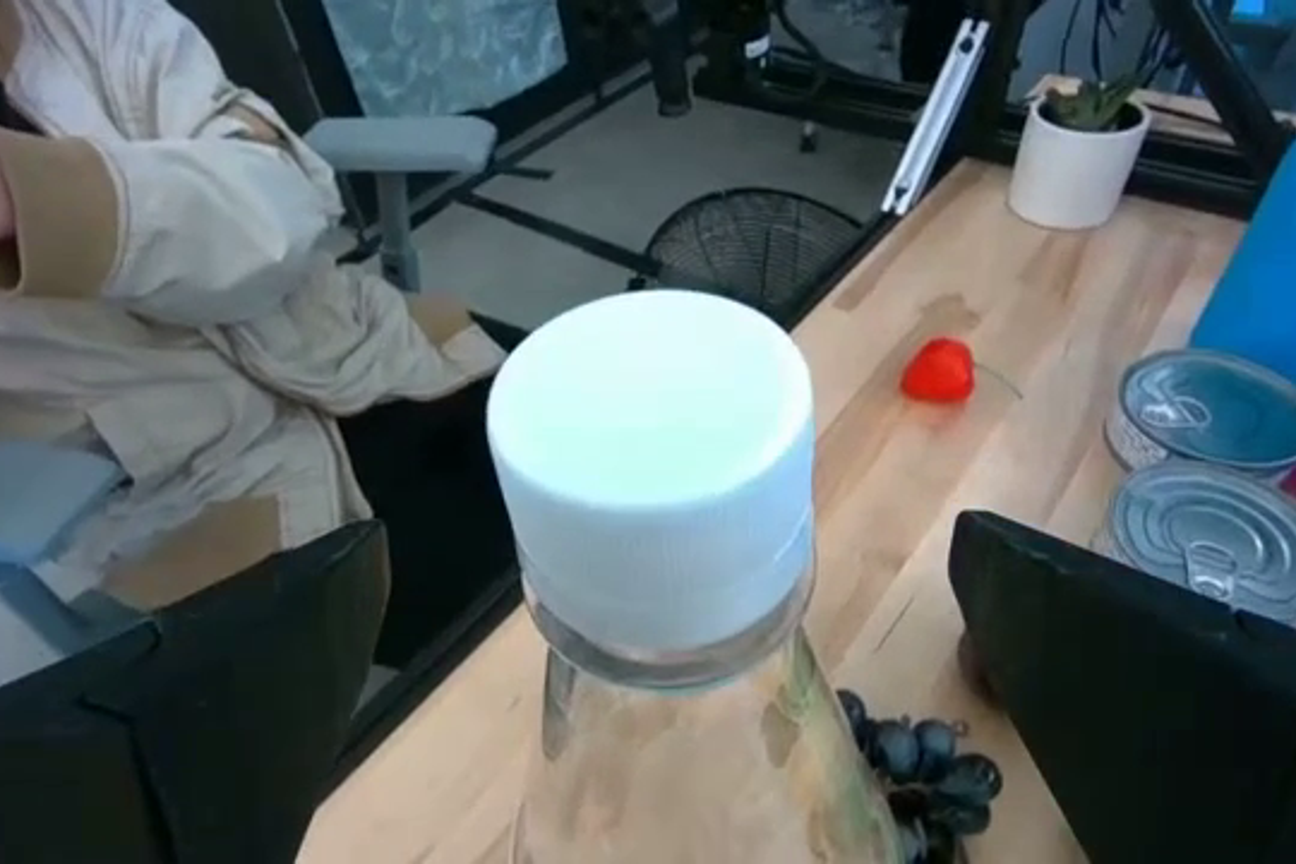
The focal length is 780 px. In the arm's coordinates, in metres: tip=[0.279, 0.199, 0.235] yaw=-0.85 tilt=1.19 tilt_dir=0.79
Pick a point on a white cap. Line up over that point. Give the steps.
White cap: pixel (656, 445)
Going straight down, the gripper lands at: (690, 558)
Offset right in the picture ≈ 0.000 m
Offset up in the picture ≈ -0.020 m, after correcting for the viewing angle (in raw pixels, the point is above the landing spot)
Picture right, in the arm's axes = (cos(yaw), sin(yaw)) = (cos(-0.85), sin(-0.85)) = (0.660, -0.751)
Picture up, in the arm's axes = (-sin(yaw), cos(yaw)) = (0.751, 0.660)
Move = offset right · picture right + offset up · picture up = 0.000 · (0.660, -0.751) + (-0.020) · (0.751, 0.660) = (-0.015, -0.013) m
Target = tip + move = (0.279, 0.199) + (-0.015, -0.013) = (0.264, 0.186) m
Distance to move = √((-0.015)² + (-0.013)²) = 0.01985 m
Lined up before moving (within 0.02 m)? 0.01985 < 0.02, so yes
